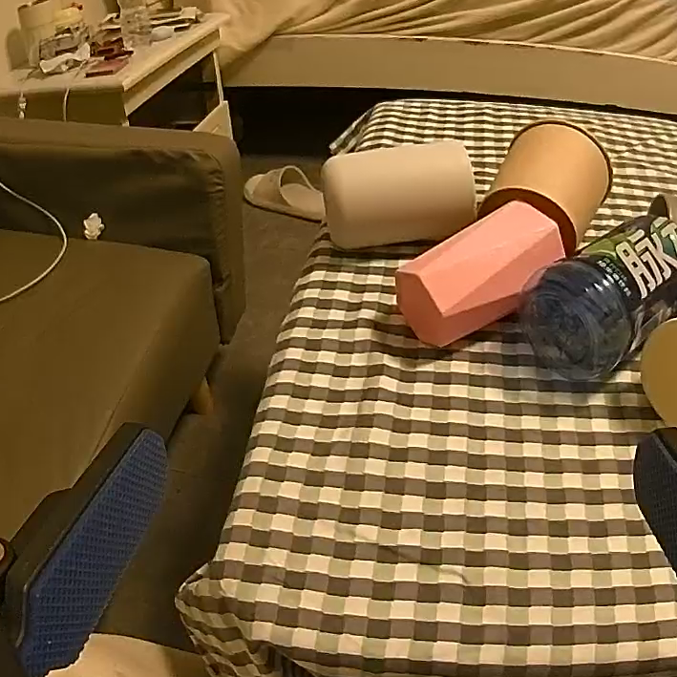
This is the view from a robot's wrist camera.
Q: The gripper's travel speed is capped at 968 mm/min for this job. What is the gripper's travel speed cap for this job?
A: 968 mm/min
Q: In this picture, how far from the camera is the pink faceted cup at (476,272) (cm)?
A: 33.7
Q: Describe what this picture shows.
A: Several cup-like containers and a plastic bottle lie on a checkered cloth, with a dark sofa-like seat to the left and a cluttered table behind it.
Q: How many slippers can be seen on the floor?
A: There is one slipper on the floor.
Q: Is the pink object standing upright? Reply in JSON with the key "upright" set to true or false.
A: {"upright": false}
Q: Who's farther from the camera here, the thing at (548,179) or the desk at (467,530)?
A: thing at (548,179)
